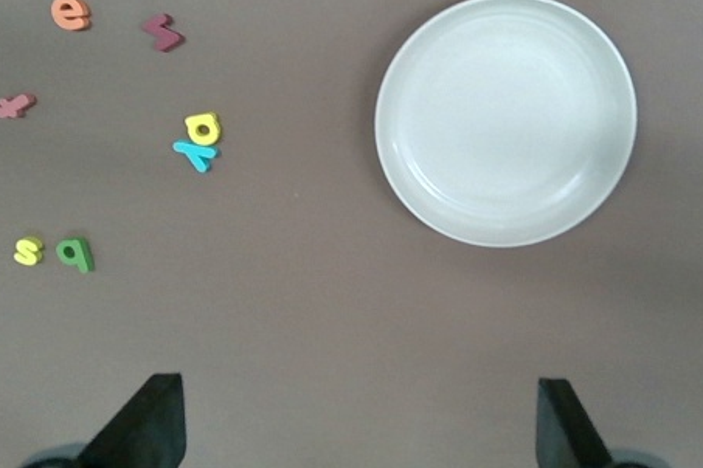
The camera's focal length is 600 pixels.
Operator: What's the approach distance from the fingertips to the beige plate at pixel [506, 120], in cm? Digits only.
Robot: 32.4
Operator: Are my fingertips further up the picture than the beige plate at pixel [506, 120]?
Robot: no
